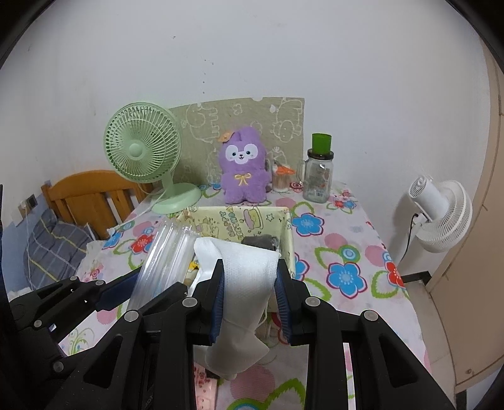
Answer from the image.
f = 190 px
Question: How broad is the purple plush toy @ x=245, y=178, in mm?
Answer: 123 mm.

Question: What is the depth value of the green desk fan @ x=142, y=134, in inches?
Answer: 14.3 in.

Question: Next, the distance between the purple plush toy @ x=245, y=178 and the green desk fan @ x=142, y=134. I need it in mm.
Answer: 289 mm.

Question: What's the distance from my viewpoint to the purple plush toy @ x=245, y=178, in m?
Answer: 0.512 m.

